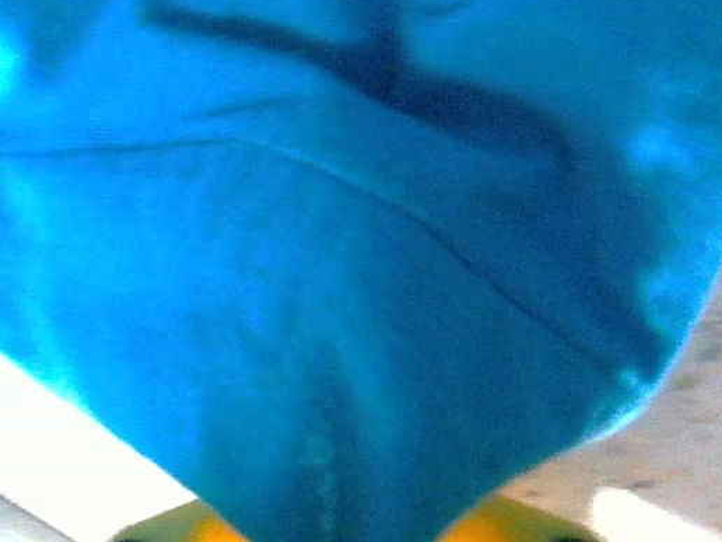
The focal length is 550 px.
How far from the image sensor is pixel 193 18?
0.264 ft

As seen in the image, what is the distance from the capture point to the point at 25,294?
4.09 inches

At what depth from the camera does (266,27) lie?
7.8cm

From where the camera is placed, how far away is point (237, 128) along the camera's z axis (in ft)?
0.273

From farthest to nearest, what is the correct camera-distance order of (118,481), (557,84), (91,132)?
(118,481), (91,132), (557,84)

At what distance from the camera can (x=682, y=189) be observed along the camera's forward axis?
0.066 m

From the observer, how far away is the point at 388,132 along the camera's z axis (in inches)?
2.99

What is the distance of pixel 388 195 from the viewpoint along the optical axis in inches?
3.05

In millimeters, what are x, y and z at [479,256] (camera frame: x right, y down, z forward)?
(16, -2, 75)

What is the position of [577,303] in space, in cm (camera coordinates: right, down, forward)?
(2.8, 0.4, 7.3)

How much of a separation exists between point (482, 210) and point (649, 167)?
0.067 ft

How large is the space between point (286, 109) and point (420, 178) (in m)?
0.022

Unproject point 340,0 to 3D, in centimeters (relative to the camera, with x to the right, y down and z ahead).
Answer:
(-0.3, -3.6, 7.4)

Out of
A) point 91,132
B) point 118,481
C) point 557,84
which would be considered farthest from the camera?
point 118,481

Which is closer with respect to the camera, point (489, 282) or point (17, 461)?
point (489, 282)

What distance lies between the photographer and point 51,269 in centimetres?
10.1

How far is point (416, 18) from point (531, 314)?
4.2cm

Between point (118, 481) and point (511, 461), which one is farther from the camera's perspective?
point (118, 481)

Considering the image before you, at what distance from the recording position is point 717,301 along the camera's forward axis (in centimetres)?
6.9

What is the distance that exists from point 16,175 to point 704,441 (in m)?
0.120

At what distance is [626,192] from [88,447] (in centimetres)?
11.4

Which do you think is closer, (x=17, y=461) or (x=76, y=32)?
(x=76, y=32)

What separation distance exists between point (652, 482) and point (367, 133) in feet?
0.208
